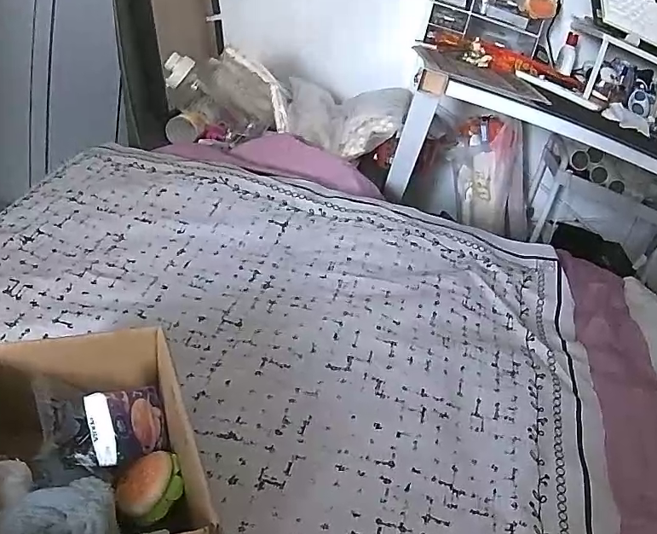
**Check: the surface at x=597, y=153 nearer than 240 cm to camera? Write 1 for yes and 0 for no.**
1

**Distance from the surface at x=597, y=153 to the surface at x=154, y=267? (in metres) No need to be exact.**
The direct distance between the surface at x=154, y=267 and the surface at x=597, y=153 works out to 0.94 m.

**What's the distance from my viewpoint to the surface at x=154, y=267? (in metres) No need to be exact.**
From the lens, the surface at x=154, y=267 is about 0.71 m away.

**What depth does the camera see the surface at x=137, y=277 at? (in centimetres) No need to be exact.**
The estimated depth of the surface at x=137, y=277 from the camera is 69 cm.

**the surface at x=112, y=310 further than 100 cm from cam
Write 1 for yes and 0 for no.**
0

